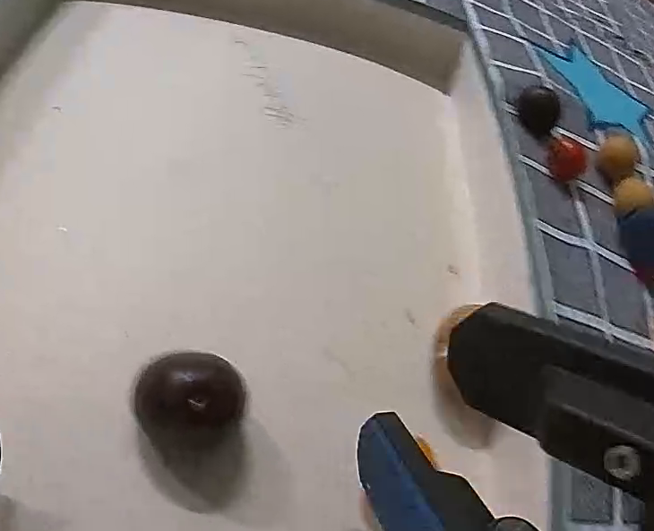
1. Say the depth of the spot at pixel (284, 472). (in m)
0.140 m.
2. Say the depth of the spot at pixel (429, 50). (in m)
0.266 m.
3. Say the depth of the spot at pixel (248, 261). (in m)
0.174 m.
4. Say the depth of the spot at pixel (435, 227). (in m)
0.212 m.
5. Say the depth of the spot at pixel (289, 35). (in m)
0.255 m.
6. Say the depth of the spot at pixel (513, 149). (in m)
0.207 m.
